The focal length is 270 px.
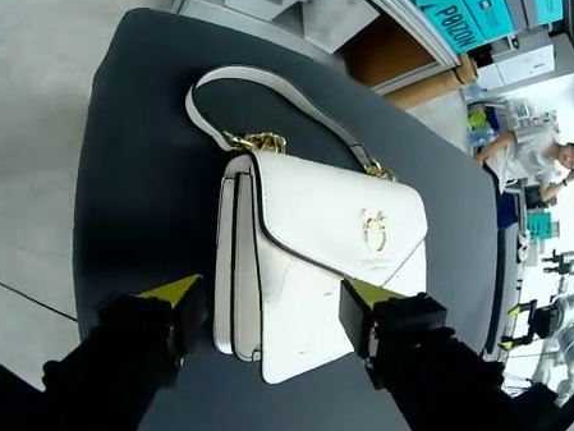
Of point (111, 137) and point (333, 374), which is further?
point (333, 374)

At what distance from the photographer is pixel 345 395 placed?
0.26 meters

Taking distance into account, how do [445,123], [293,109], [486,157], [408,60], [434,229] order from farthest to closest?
[445,123]
[486,157]
[408,60]
[434,229]
[293,109]

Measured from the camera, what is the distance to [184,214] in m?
0.17

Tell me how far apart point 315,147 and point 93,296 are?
215 millimetres

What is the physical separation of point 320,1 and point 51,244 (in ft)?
4.85

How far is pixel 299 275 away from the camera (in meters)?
0.14

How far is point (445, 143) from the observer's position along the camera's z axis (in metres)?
0.47

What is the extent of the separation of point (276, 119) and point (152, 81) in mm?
106

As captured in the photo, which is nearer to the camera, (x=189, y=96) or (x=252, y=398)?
(x=189, y=96)

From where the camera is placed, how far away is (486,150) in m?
1.43

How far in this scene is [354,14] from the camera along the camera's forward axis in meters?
0.94

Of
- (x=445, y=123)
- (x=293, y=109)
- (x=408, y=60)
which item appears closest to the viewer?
(x=293, y=109)

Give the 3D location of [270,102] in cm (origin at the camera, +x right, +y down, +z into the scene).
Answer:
(-1.3, -9.4, 21.4)

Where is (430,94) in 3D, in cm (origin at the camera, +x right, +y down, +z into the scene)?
(67.1, -53.6, 103.0)

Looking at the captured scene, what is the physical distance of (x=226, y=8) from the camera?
2.874ft

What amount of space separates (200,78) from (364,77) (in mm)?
1306

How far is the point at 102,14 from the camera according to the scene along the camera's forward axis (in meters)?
0.68

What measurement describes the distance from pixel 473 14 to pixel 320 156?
93.0cm

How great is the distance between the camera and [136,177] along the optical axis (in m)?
0.15

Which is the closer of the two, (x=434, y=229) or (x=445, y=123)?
(x=434, y=229)

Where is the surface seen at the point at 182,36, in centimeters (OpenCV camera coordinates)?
(-8.1, -13.8, 16.6)

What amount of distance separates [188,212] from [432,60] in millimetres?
1191
